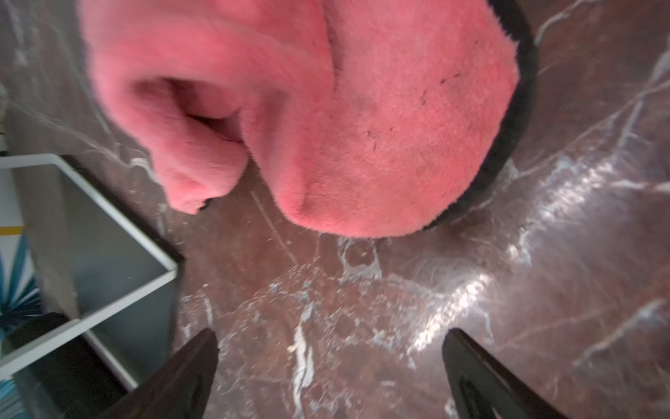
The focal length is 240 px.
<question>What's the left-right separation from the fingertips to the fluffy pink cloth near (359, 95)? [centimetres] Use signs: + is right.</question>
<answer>1.4</answer>
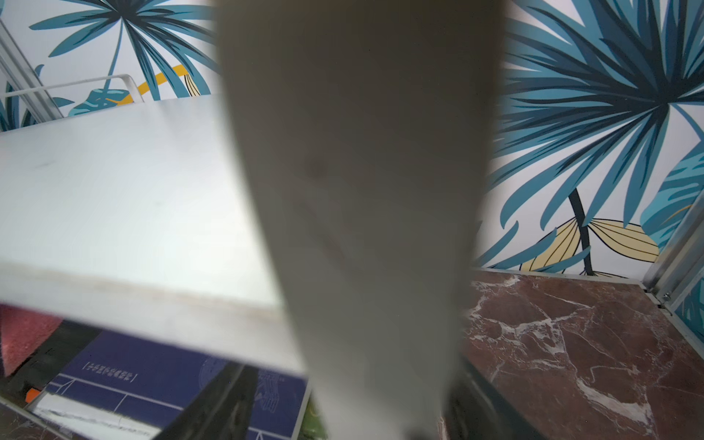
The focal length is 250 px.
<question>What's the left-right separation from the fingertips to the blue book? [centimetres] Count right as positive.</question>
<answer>-14.2</answer>
